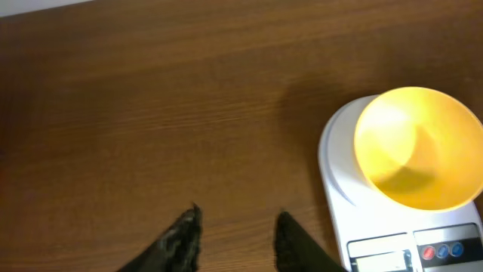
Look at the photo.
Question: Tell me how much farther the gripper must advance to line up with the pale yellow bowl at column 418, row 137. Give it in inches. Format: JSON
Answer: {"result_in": 7}

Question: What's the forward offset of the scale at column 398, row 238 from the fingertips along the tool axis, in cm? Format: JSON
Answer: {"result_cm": 12}

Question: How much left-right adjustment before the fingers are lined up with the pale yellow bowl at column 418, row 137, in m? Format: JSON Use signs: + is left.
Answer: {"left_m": -0.20}

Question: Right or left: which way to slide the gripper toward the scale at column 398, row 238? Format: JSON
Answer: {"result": "right"}

